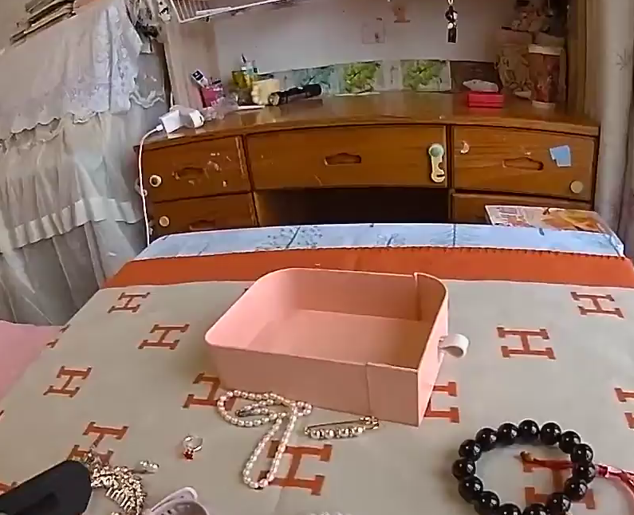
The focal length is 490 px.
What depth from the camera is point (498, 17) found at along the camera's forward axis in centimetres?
133.4

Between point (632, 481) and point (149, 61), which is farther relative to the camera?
point (149, 61)

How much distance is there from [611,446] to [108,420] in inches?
15.62

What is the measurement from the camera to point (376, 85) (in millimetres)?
1579

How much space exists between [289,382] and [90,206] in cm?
118.8

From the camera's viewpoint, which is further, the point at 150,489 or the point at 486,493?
the point at 150,489

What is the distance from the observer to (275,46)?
1597 mm

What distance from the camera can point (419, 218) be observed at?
4.215 feet

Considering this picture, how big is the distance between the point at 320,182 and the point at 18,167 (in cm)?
99.5

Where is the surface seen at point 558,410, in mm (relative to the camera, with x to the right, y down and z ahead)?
(175, 104, 308)

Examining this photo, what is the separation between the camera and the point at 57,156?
1.301 m

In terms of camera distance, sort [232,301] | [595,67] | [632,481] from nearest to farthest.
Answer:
[632,481] < [232,301] < [595,67]

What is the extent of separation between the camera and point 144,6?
129.6 centimetres

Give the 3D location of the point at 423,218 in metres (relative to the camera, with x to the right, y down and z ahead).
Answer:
(0.277, -0.111, 1.279)

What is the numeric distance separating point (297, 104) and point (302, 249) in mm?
985

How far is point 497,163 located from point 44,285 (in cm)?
144.3

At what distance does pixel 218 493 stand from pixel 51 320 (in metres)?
1.534

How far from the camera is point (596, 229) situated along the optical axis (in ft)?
2.694

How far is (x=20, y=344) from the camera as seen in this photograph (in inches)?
31.54

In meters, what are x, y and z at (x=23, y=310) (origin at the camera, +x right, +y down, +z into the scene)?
(-1.068, 0.125, 1.543)

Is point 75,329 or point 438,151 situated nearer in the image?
point 75,329

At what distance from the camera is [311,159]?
118.4 cm

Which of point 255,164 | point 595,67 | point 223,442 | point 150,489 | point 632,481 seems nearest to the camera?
point 632,481
